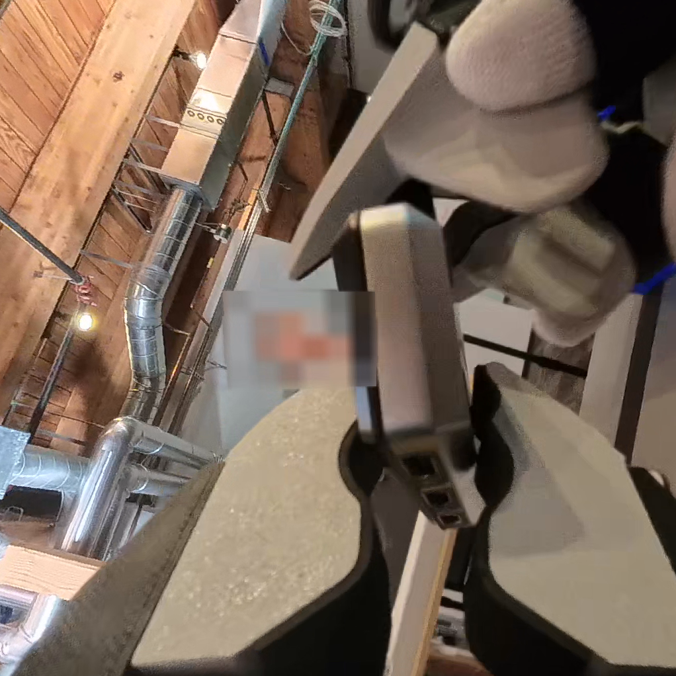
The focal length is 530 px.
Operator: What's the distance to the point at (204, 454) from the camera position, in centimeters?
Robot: Approximately 435.6 cm.
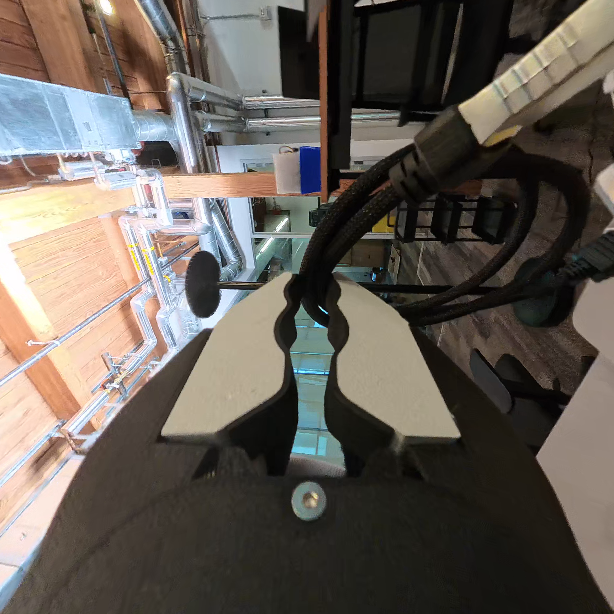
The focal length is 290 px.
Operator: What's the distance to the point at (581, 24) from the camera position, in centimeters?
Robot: Approximately 6.2 cm.
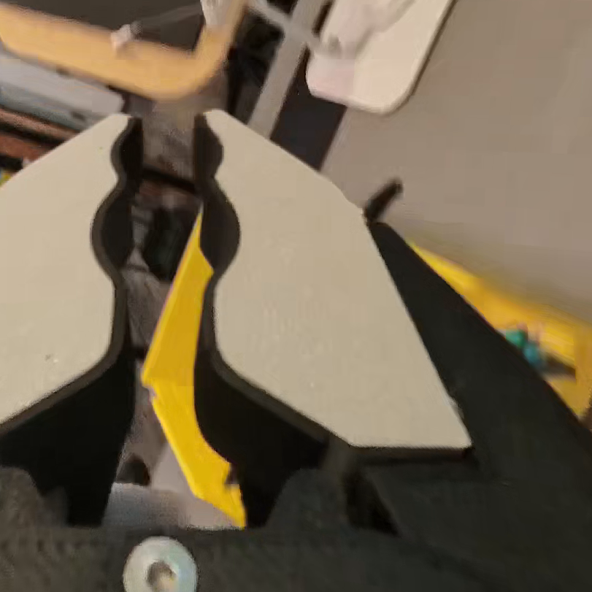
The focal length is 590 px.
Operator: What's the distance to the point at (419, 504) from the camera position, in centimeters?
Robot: Approximately 6.7 cm.
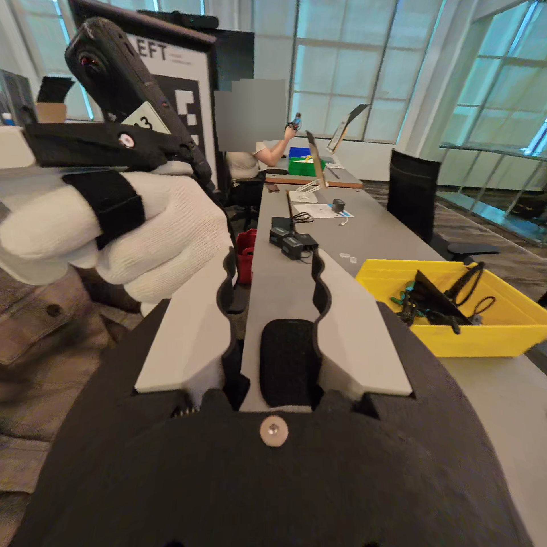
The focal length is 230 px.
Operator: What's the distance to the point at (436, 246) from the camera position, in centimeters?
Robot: Approximately 151.4 cm.
